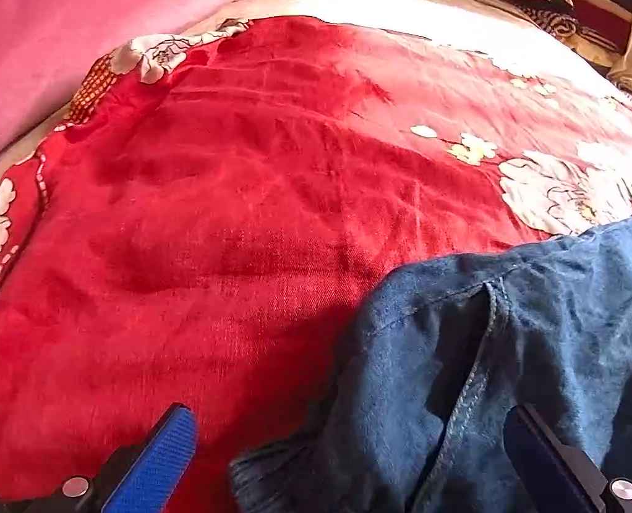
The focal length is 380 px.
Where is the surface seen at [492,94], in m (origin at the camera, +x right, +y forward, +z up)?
(0.174, 0.335, 0.171)

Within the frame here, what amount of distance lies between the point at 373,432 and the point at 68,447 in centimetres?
11.5

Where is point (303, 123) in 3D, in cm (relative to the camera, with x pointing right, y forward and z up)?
(-0.9, 23.9, 8.7)

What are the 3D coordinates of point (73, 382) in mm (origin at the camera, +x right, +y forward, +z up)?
(-99, 124, -46)

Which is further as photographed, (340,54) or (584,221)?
(340,54)

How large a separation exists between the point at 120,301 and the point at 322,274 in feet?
0.290

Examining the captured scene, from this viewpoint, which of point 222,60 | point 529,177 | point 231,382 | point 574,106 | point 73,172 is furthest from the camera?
point 574,106

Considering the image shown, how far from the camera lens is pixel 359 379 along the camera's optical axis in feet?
0.352

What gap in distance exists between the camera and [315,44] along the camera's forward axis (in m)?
0.336

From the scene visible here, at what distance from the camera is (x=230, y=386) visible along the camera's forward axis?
0.132 meters

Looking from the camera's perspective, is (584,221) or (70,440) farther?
(584,221)

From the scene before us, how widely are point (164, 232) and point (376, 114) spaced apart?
0.175 m

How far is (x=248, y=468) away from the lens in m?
0.107

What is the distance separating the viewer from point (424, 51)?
0.387 m

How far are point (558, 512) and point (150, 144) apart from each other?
10.53 inches

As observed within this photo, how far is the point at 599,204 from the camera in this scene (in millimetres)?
230

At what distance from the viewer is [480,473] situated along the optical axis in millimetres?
102

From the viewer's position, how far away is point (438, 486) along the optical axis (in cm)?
9.8

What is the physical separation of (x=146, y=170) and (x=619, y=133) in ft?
1.679

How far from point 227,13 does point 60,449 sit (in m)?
0.604

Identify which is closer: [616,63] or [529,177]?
[529,177]

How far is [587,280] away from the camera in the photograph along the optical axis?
146 mm

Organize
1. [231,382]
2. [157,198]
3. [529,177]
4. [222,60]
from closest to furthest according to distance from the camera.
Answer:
[231,382] → [157,198] → [529,177] → [222,60]
